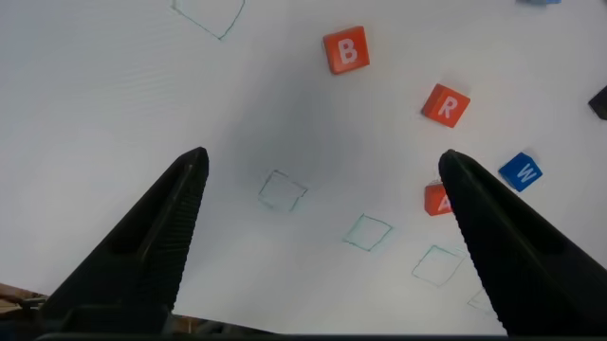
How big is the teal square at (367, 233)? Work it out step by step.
Actual size ~ 4.0 cm
Edge pixels: (357, 247), (378, 219)
Size in the image = sqrt((378 - 357)**2 + (247 - 219)**2) = 35 px
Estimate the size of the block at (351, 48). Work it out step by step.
Actual size ~ 3.1 cm
Edge pixels: (327, 56), (366, 44)
Size in the image = sqrt((366 - 327)**2 + (56 - 44)**2) = 41 px
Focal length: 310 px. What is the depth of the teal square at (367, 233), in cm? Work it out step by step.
Depth = focal length * actual size / size in the image = 310 * 4.0 / 35 = 35.4 cm
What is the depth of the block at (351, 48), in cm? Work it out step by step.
Depth = focal length * actual size / size in the image = 310 * 3.1 / 41 = 23.4 cm
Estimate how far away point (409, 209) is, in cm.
33.5
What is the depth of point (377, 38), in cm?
25.1
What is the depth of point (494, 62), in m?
0.27
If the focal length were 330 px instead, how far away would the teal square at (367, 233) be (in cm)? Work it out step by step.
Depth = focal length * actual size / size in the image = 330 * 4.0 / 35 = 37.7 cm
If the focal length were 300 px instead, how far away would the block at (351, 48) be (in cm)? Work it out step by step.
Depth = focal length * actual size / size in the image = 300 * 3.1 / 41 = 22.7 cm
